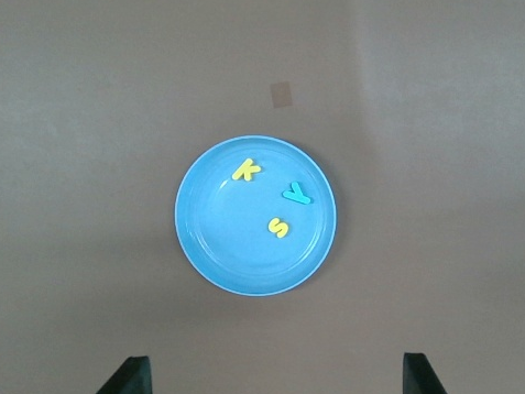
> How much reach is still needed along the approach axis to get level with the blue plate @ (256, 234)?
37.7 centimeters
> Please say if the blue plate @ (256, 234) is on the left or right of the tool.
Left
